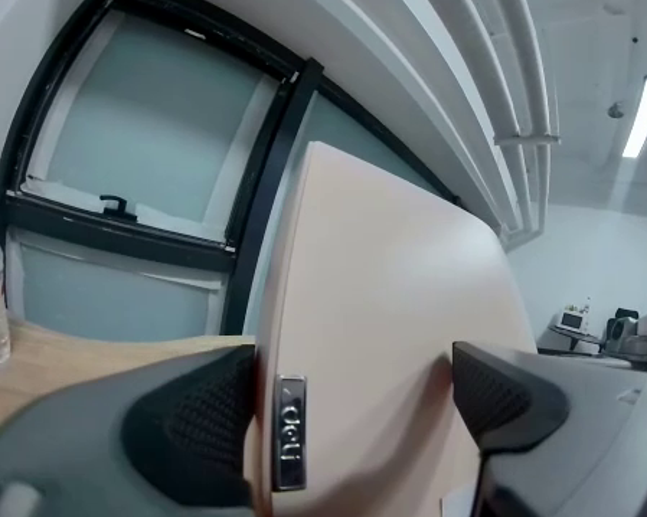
> What's the depth of point column 296, row 143 in this frame?
1: 156.3 centimetres 2: 91.2 centimetres
2: 91.2 centimetres
> How far does the camera sit from point column 516, row 198?
1: 85.3 centimetres 2: 178.5 centimetres
2: 178.5 centimetres
> Can you tell how far point column 445, row 156 is from the camera?
1: 403.9 centimetres 2: 217.2 centimetres 3: 116.8 centimetres
3: 116.8 centimetres
> How far is it from point column 507, row 180 over to point column 516, row 198?
1: 26.2 centimetres 2: 46.5 centimetres 3: 14.8 centimetres 4: 8.3 centimetres
2: 46.5 centimetres
> Need the closer of point column 399, row 151 and point column 371, row 124 to the camera.
1: point column 399, row 151 2: point column 371, row 124
2: point column 371, row 124
> how far between point column 420, row 297 and point column 445, row 156
1: 57.2 centimetres 2: 91.3 centimetres 3: 232.1 centimetres 4: 145.5 centimetres
4: 145.5 centimetres
> I'm trying to figure out if point column 507, row 180 or point column 420, row 297 is closer to the camera. Which?
1: point column 507, row 180 2: point column 420, row 297
2: point column 420, row 297
